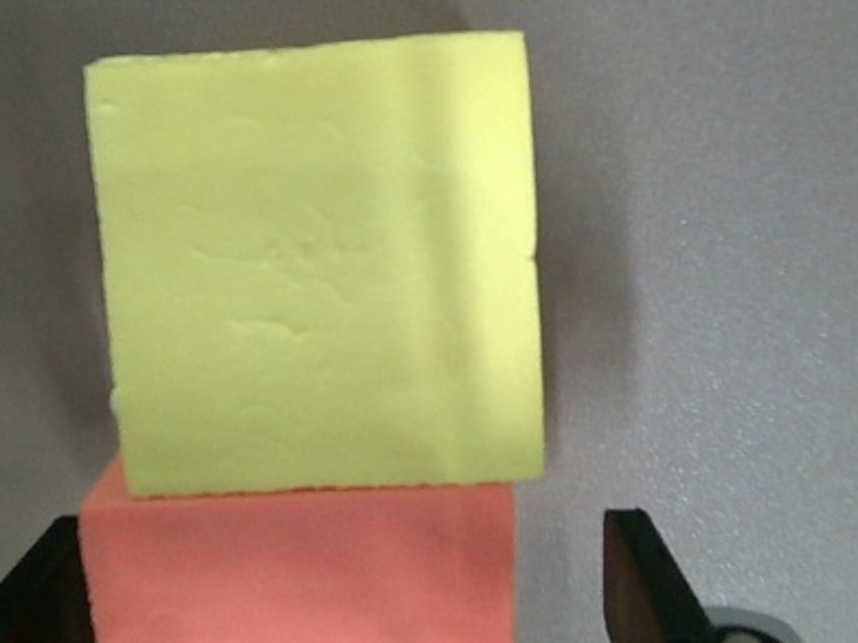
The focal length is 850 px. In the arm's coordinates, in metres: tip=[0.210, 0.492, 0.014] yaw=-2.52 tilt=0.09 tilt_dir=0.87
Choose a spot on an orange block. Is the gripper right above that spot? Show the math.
Orange block: pixel (301, 608)
Where the gripper would land: (355, 523)
Error right in the picture: about -0.002 m
Error up in the picture: about 0.006 m, ignoring height (the point only appears below the landing spot because of the viewpoint)
Picture right, in the arm's axes = (cos(yaw), sin(yaw)) = (cos(-2.52), sin(-2.52)) = (-0.813, -0.582)
Picture up, in the arm's axes = (-sin(yaw), cos(yaw)) = (0.582, -0.813)
Move = error right * picture right + error up * picture up = -0.002 * (-0.813, -0.582) + 0.006 * (0.582, -0.813) = (0.005, -0.004) m
Target = tip + move = (0.210, 0.492) + (0.005, -0.004) = (0.215, 0.488) m
Length of the move = sqrt(0.005^2 + (-0.004)^2) = 0.006 m
Lined up (within 0.02 m)? 0.006 < 0.02, so yes
